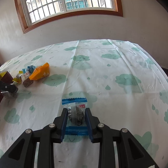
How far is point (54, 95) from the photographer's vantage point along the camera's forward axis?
0.16 meters

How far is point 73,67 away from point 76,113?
14.3cm

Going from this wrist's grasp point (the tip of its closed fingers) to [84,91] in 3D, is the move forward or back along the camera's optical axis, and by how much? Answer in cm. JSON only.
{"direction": "forward", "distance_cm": 3.2}

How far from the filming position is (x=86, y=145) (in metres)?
0.09

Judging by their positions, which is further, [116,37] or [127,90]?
[116,37]

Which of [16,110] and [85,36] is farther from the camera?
[85,36]

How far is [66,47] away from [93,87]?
298 mm

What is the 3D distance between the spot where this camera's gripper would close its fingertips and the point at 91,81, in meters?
0.08

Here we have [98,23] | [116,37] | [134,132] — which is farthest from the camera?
[116,37]

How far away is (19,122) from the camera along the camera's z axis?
111mm

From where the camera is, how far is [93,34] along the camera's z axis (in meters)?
0.93

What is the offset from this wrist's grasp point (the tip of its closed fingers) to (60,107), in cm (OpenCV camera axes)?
(-3.0, -0.3, 1.1)

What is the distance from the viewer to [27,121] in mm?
116

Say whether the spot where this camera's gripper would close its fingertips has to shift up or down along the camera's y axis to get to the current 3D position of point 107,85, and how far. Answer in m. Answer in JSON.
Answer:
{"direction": "up", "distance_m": 0.042}

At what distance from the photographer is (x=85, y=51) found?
29.7 centimetres

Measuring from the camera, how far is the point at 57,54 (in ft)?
1.03

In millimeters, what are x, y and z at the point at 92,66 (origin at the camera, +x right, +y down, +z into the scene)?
(25, -49, 219)

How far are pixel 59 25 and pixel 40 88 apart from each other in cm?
108.7

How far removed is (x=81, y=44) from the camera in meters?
0.37

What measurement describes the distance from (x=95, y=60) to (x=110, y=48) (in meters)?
0.13

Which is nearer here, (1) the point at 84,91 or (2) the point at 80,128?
(2) the point at 80,128

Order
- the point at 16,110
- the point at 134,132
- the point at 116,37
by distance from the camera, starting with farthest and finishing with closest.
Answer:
1. the point at 116,37
2. the point at 16,110
3. the point at 134,132

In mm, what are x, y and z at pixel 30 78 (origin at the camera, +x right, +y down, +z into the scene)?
(-135, -16, 166)

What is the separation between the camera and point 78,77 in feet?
0.62

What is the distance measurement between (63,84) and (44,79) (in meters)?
0.07

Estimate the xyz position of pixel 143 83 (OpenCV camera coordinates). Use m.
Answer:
(0.151, -0.005, 0.159)

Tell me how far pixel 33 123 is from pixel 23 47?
1585mm
